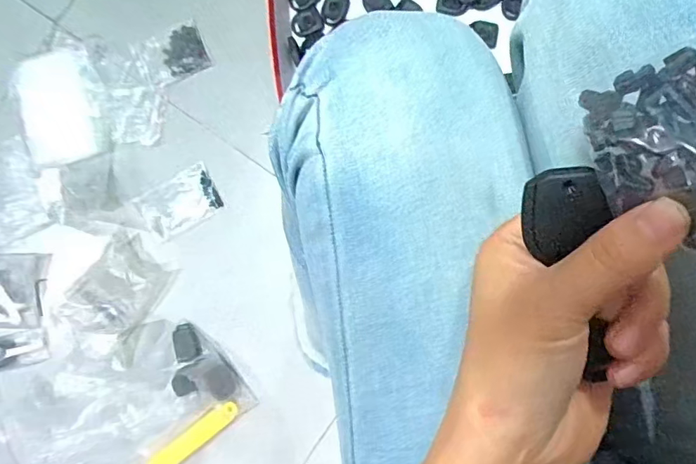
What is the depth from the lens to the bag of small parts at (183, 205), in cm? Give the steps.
Edge pixels: (145, 223), (214, 183)
Real span across the line of sight ≈ 10.2 cm
Span in the image = √((214 - 145)² + (223 - 183)²) = 80 px
Focal length ≈ 510 px
Distance from the camera = focal length × real span / span in the image = 510 × 10.2 / 80 = 65.0 cm
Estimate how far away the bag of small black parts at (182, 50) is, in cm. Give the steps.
Edge pixels: (147, 66), (204, 42)
Real span across the line of sight ≈ 7.9 cm
Span in the image = √((204 - 147)² + (66 - 42)²) = 62 px
Distance from the camera = focal length × real span / span in the image = 510 × 7.9 / 62 = 65.0 cm
